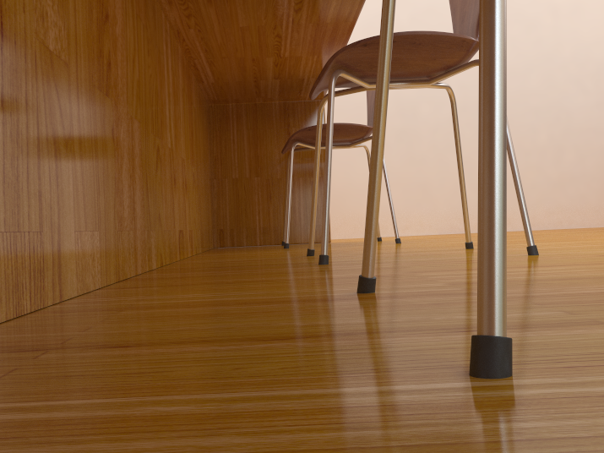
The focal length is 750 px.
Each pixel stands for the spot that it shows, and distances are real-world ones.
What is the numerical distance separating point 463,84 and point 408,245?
70.0 inches

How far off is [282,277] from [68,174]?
324mm

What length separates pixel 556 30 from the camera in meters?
3.72

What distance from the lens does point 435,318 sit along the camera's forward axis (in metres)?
0.51

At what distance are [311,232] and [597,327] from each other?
1.25 metres

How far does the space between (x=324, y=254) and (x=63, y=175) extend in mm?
591

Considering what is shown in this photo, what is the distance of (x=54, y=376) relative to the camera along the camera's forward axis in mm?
351

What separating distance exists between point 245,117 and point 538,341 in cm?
256

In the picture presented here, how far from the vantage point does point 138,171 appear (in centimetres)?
124

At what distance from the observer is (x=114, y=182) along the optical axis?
3.42ft

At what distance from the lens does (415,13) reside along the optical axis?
12.1ft

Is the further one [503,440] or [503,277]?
[503,277]

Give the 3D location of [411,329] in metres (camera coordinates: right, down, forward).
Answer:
(0.07, 0.06, 0.46)

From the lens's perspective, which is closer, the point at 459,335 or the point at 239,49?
the point at 459,335

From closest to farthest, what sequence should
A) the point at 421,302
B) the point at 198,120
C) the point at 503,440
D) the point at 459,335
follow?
the point at 503,440 → the point at 459,335 → the point at 421,302 → the point at 198,120

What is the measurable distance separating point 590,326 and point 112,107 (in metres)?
0.78

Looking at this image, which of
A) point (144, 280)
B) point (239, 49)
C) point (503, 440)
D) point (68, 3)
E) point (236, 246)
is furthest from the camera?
point (236, 246)

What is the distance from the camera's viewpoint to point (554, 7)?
372 centimetres

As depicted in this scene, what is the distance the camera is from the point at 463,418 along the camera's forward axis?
251 mm

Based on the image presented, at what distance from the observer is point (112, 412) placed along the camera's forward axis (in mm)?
276

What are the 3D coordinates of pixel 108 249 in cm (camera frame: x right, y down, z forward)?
(-26, 3, 99)

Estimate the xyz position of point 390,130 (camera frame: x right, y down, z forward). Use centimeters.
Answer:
(43, -47, 368)

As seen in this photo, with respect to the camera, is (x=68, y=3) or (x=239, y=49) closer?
(x=68, y=3)
